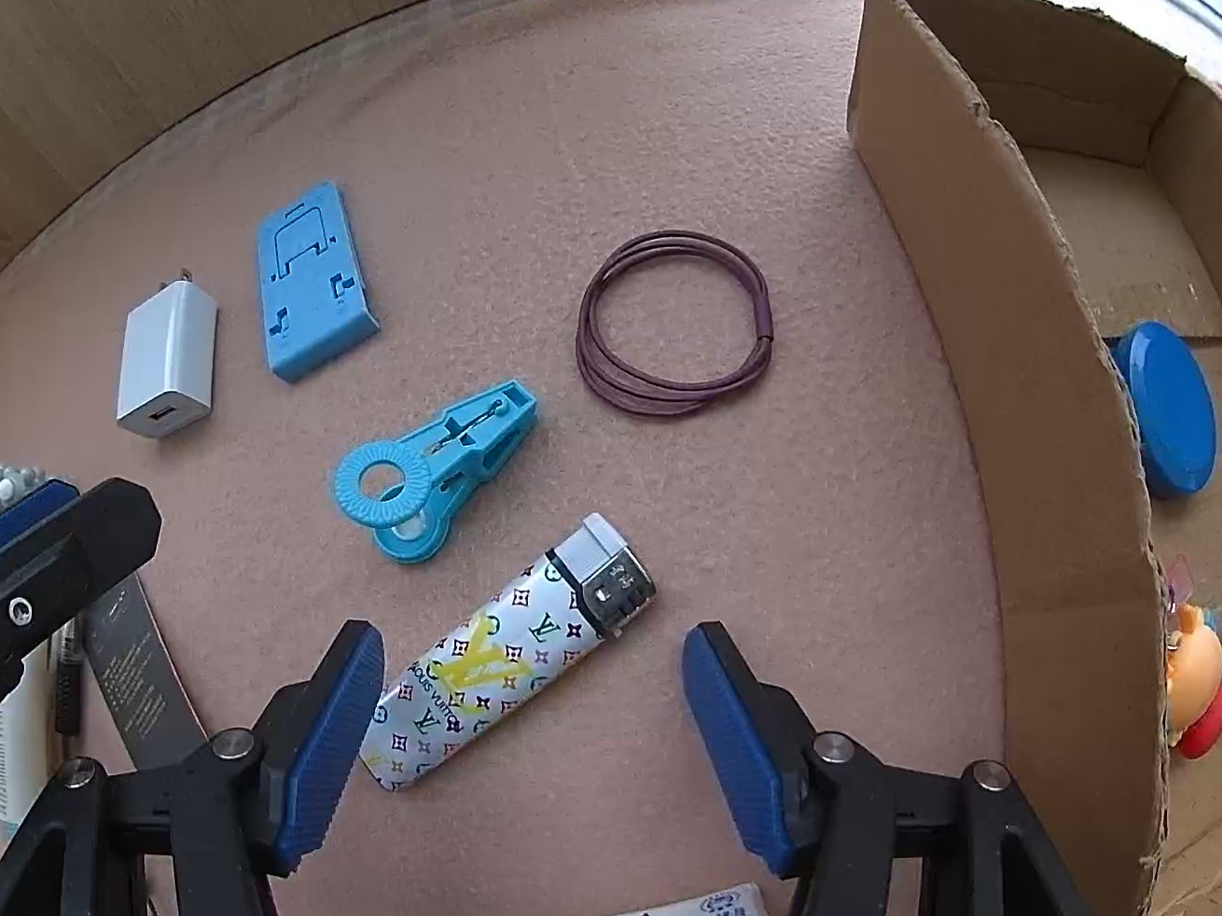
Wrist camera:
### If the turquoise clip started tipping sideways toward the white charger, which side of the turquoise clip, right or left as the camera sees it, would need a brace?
left

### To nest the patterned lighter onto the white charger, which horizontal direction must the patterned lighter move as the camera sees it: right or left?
left

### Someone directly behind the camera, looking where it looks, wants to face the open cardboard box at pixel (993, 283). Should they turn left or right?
right

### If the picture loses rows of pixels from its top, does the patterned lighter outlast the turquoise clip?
yes

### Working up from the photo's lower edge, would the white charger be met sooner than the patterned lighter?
no

